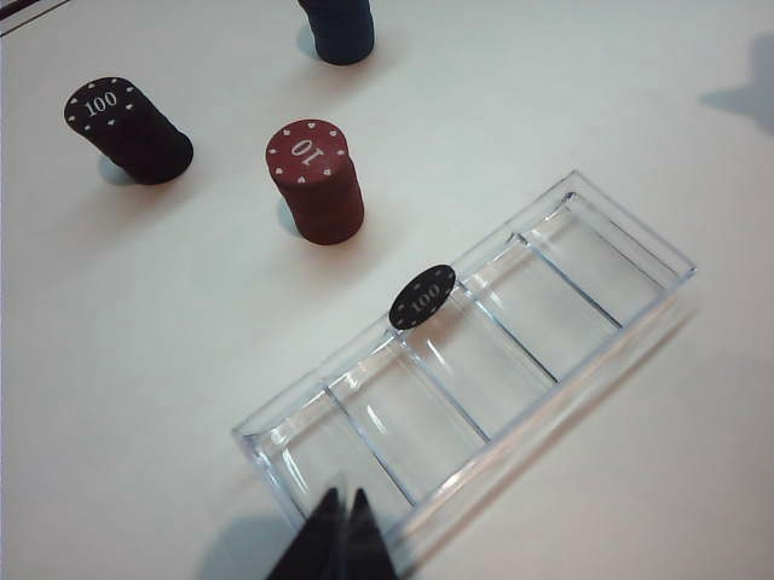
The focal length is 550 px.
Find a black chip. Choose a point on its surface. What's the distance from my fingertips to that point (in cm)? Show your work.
Where the fingertips would meet: at (343, 511), depth ≈ 9.5 cm
Black chip: at (428, 290), depth ≈ 25.0 cm
Ahead = object depth - fingertip depth = 25.0 - 9.5 = 15.5 cm
Right of the fingertips ≈ 2.4 cm
Down from the fingertips ≈ -3.8 cm
Total distance = √(ahead² + right² + down²) = √(15.5² + 2.4² + (-3.8)²) = 16.1 cm
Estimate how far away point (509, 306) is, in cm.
27.2
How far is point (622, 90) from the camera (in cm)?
32.7
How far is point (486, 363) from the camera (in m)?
0.26
